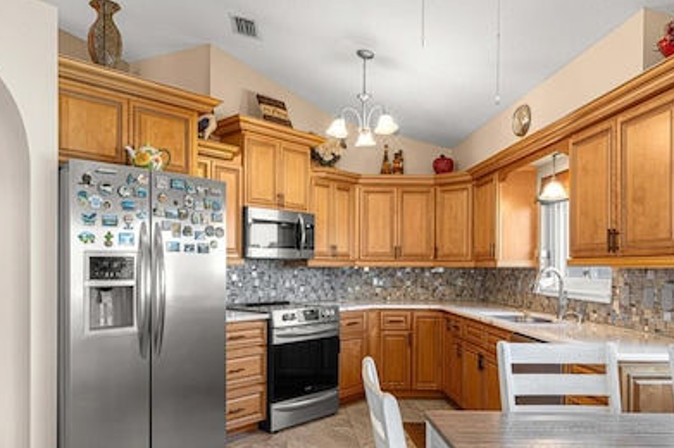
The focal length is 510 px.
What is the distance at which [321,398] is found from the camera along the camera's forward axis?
4.09 m

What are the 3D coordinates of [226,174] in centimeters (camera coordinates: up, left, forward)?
(38, 88, 400)

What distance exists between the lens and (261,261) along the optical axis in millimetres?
4730

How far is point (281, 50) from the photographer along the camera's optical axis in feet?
13.3

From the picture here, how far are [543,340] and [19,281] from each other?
287 centimetres

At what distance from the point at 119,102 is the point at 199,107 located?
1.85 feet

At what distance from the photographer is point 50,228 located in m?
2.41

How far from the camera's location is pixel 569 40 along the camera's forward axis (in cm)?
320

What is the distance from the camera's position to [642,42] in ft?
9.12

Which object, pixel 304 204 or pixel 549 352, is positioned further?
pixel 304 204

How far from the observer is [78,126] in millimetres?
2752

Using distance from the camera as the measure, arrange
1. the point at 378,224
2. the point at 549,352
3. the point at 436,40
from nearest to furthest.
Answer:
the point at 549,352 < the point at 436,40 < the point at 378,224

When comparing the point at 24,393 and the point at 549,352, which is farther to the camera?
the point at 24,393

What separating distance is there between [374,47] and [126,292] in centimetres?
235

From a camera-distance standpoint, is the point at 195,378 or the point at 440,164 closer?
the point at 195,378

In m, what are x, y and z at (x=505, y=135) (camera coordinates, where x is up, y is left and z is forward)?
(0.74, -1.42, 4.47)

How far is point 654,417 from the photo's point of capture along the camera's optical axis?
1618 mm

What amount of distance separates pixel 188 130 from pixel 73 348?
1614 mm

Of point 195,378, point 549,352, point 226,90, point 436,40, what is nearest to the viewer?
point 549,352

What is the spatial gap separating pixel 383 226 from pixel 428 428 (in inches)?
142

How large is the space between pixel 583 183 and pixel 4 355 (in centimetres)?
346

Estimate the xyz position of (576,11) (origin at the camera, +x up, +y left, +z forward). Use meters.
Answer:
(1.13, -1.27, 2.88)

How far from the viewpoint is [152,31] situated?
4.07m
